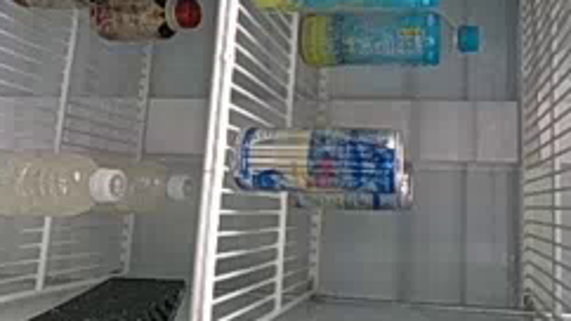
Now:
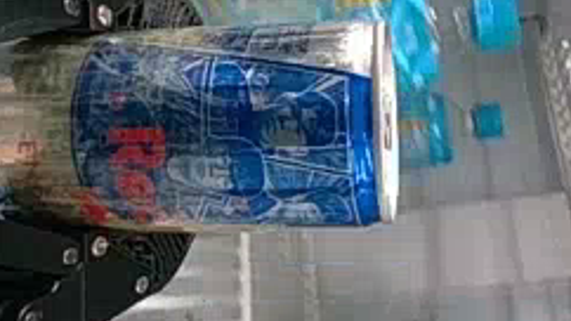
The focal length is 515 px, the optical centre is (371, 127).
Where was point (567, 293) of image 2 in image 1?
[505, 173]
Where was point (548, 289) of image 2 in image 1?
[493, 168]
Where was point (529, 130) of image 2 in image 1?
[501, 53]
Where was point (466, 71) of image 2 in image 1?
[460, 0]
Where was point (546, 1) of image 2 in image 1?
out of view
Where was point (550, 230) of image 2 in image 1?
[502, 126]
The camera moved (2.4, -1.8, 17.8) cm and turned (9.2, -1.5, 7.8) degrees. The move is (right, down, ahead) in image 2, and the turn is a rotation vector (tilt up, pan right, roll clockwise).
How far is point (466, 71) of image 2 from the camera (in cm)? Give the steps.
In image 1: (460, 0)
Lens distortion: small
Without the rotation = (460, 0) rotated by (-9.2, 1.5, -7.8) degrees = (459, 73)
Disparity in x = 459 - 466 = -7 px, too small to triangulate
Estimated depth ~ 58.5 cm
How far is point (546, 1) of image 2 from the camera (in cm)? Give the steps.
In image 1: out of view, so can't triangulate
Estimated depth ~ 52.0 cm
